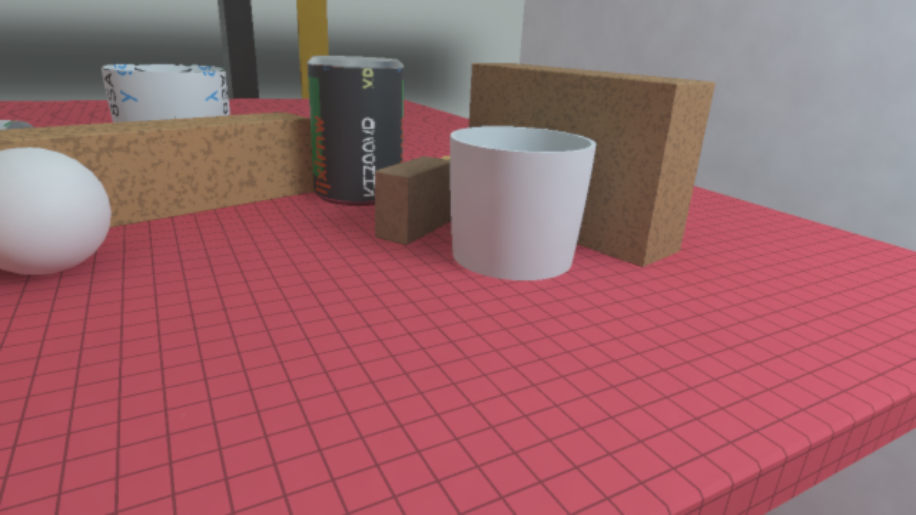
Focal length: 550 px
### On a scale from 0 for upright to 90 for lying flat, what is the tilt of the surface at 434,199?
0°

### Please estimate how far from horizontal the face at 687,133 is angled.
90°

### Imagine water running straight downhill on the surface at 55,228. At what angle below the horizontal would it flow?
90°

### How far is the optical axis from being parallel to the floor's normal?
68°

